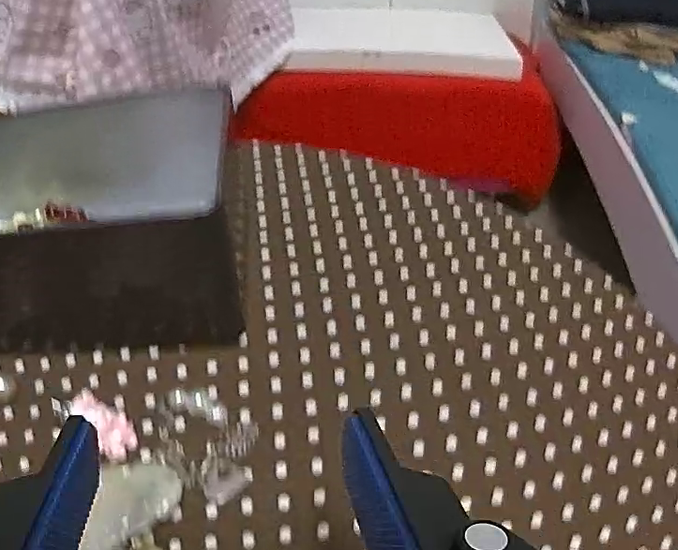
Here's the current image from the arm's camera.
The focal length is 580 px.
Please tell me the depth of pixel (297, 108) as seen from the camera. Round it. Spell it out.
one hundred twenty-one centimetres

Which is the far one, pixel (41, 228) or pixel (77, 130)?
pixel (77, 130)

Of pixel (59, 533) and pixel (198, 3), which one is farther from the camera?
pixel (198, 3)

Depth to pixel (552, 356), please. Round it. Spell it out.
twenty-two centimetres

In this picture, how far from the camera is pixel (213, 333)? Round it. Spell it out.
twenty-two centimetres

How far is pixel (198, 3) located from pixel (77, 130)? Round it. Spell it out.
seventy-six centimetres

